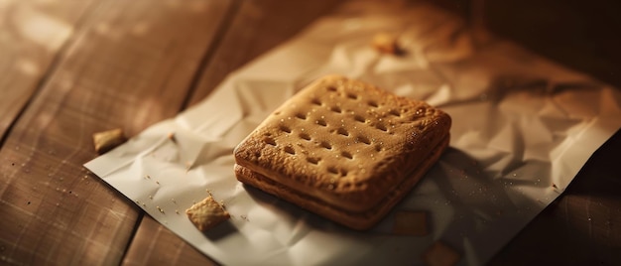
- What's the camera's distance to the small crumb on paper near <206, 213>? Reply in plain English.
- The depth of the small crumb on paper near <206, 213> is 33.0 cm.
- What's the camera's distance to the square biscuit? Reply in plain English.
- The depth of the square biscuit is 33.7 cm.
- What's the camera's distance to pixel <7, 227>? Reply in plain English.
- The depth of pixel <7, 227> is 32.6 cm.
